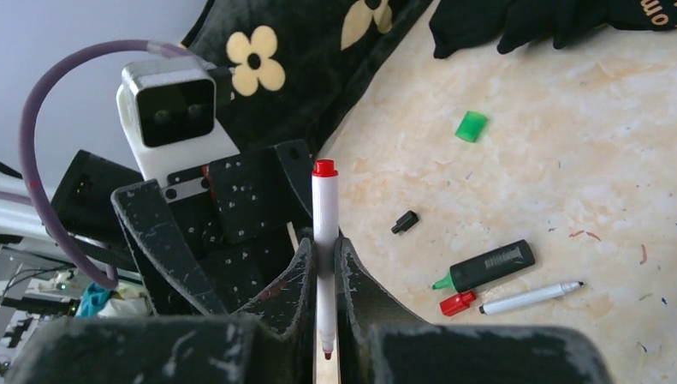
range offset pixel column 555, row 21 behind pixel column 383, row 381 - 12.4 inches.
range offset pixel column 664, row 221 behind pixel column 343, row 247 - 5.1 inches.
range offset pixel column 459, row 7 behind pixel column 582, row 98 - 5.6 inches.
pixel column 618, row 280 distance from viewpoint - 10.4 inches.
